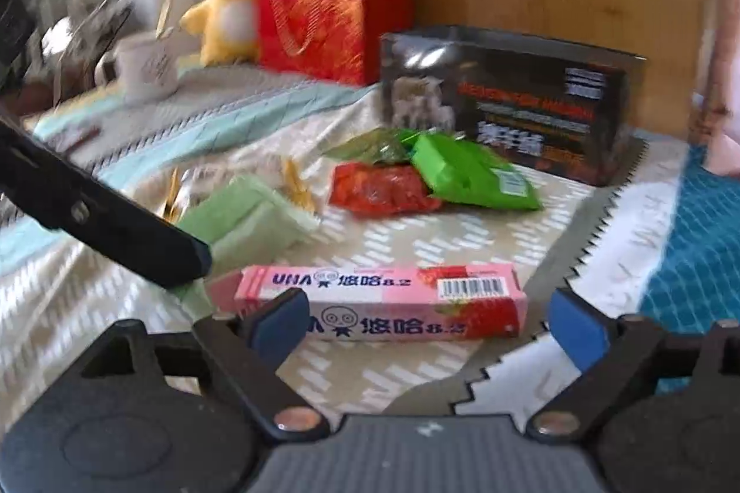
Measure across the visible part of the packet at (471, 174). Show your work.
Actual size: about 7.6 cm
Edge pixels: (412, 158), (535, 192)
Size in the image = sqrt((535 - 412)^2 + (192 - 158)^2) = 128 px
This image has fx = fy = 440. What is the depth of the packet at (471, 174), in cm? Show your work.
Distance from the camera = focal length * actual size / size in the image = 440 * 7.6 / 128 = 26.1 cm
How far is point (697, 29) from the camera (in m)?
0.36
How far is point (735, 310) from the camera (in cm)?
17.0
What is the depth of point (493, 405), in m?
0.14
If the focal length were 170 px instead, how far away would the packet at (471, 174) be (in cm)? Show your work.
Distance from the camera = focal length * actual size / size in the image = 170 * 7.6 / 128 = 10.1 cm
